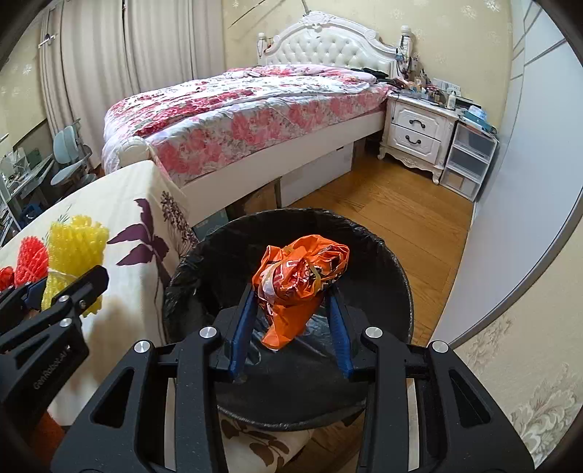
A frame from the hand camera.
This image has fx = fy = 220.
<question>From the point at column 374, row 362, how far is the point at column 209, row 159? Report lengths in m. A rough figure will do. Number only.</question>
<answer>0.76</answer>
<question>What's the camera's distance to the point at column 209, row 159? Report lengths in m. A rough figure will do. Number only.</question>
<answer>0.69</answer>
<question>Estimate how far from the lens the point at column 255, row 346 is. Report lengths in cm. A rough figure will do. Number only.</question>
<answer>28</answer>
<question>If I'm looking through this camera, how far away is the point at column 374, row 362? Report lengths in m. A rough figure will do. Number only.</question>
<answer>0.06</answer>
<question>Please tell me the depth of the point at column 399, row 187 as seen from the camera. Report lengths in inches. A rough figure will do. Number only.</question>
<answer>54</answer>
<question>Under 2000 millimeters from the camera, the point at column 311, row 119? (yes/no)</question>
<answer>Yes.</answer>
